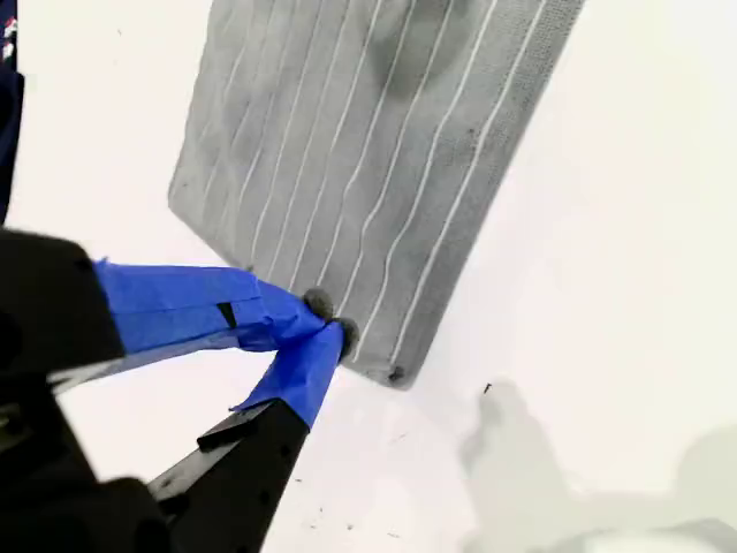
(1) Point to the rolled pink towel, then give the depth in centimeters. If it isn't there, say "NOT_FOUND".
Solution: NOT_FOUND
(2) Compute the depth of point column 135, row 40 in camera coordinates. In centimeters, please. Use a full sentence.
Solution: The camera is separated from point column 135, row 40 by 46.1 centimetres.
